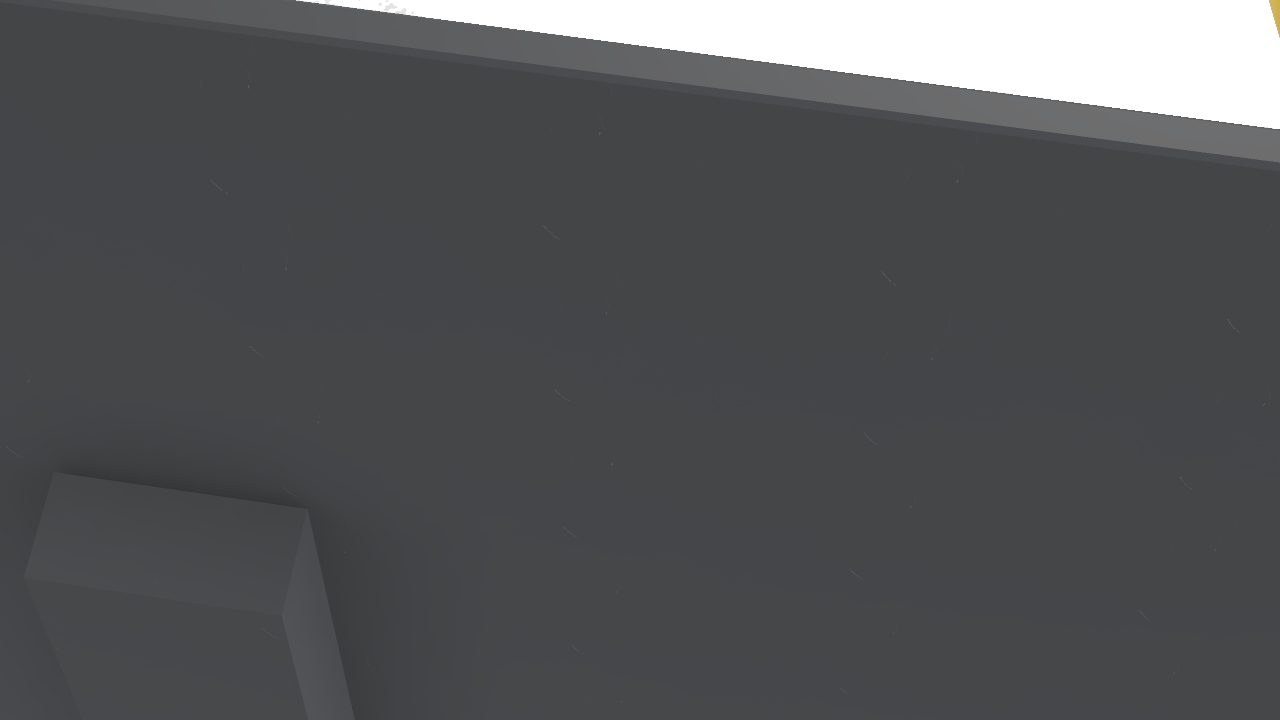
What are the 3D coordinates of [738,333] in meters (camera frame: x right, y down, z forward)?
(0.018, -0.005, 0.585)

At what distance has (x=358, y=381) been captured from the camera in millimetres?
626

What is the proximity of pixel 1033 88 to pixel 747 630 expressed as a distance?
0.41 m

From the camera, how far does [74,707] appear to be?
0.80 m

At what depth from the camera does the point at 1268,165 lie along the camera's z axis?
51.1 cm

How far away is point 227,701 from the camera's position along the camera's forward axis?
71.1 centimetres

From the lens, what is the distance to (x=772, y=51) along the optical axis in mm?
1071

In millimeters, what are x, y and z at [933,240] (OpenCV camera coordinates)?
(50, -20, 546)

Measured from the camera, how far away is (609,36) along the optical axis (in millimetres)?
1075

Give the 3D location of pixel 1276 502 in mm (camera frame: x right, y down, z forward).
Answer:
(120, 27, 607)

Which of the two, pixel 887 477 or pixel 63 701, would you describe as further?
pixel 63 701

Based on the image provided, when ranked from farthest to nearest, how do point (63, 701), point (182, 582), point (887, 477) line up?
point (63, 701), point (182, 582), point (887, 477)

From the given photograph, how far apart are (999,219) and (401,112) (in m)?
0.10

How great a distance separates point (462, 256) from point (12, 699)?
281mm

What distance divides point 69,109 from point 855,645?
0.23m

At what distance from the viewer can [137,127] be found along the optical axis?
55.7 cm

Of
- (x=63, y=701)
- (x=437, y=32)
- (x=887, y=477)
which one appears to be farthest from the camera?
(x=63, y=701)

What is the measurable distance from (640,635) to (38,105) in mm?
212

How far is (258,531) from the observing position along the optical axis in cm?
67.4

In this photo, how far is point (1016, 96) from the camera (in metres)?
0.52

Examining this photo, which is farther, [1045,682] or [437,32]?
[1045,682]
